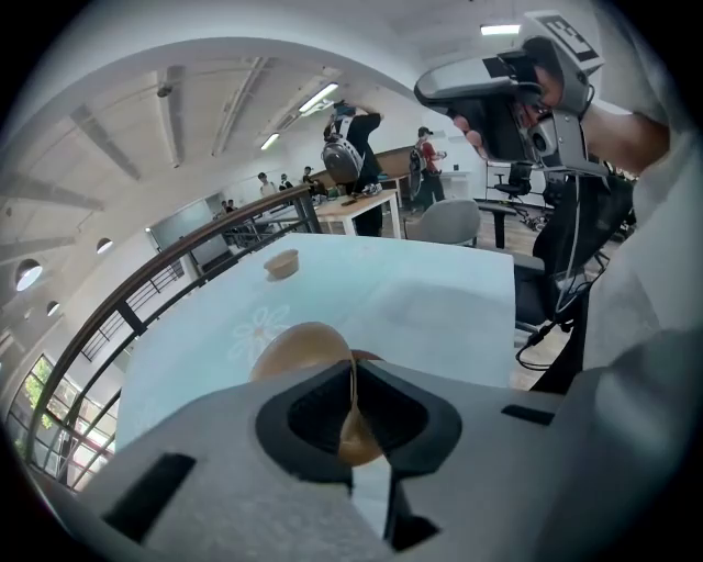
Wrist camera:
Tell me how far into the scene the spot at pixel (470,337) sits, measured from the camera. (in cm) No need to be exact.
Around 20 cm.
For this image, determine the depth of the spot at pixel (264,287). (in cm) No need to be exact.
Around 47 cm.
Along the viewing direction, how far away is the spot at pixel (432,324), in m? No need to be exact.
Around 0.24 m.
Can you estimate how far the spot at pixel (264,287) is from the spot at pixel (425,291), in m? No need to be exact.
Around 0.44 m.
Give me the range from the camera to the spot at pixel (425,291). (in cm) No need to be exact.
Around 30 cm.
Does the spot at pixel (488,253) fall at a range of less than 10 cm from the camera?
Nope.
